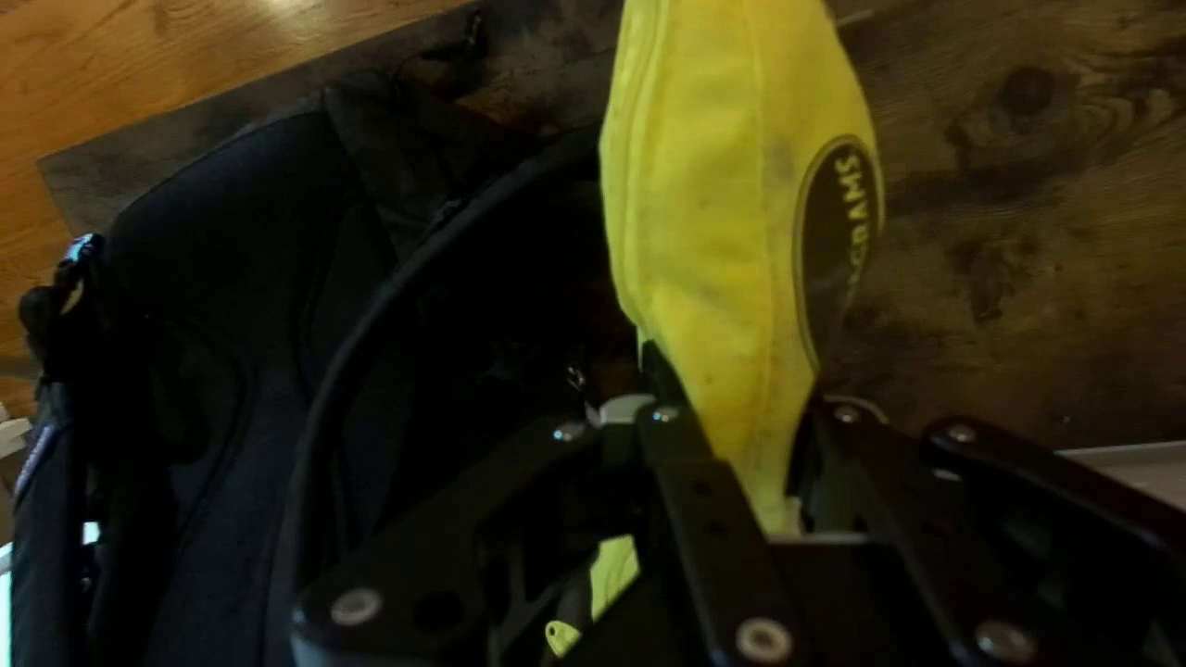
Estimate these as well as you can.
Give me a length estimate for the dark oval label. Tell me briefly. Roughly 44 mm at its longest.
Looking at this photo, what's the depth of the dark oval label? Tell me briefly. 128 mm from the camera.
